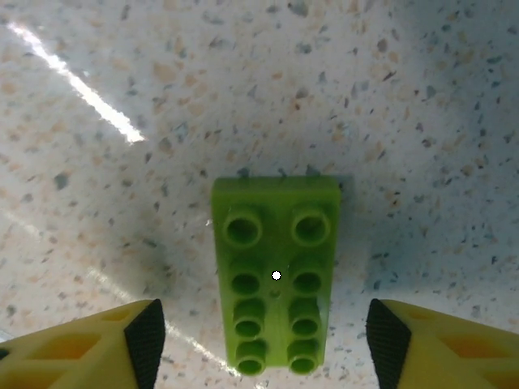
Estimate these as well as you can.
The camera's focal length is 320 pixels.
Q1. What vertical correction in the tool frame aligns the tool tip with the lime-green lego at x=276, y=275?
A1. up 1.5 cm

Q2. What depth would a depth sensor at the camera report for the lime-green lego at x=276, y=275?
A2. roughly 8.5 cm

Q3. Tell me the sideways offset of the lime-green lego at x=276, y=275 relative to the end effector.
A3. right 0.3 cm

